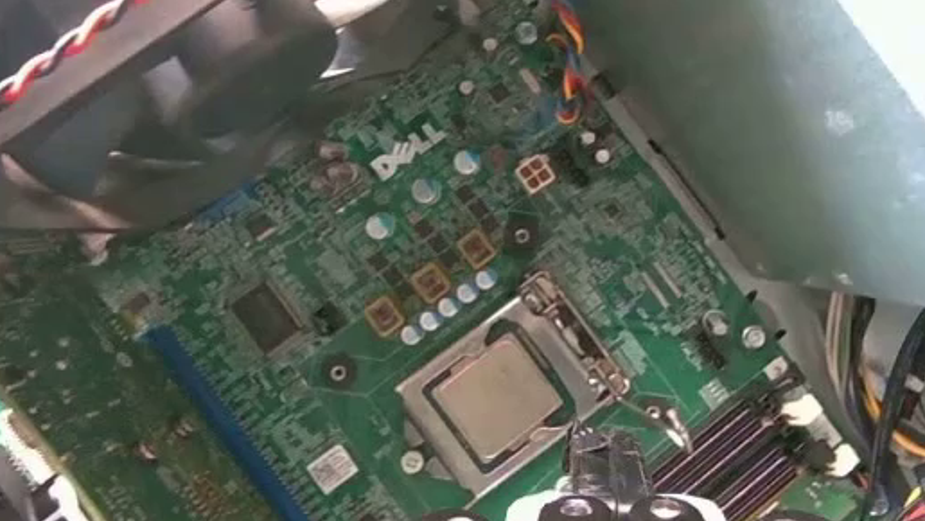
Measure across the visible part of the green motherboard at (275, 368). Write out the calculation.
True span ≈ 18.6 cm
Endpoints: (63, 468), (665, 186)
Span in the image = √((665 - 63)² + (468 - 186)²) = 665 px
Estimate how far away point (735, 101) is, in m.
0.172
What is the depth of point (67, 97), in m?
0.096
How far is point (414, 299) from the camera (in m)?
0.239
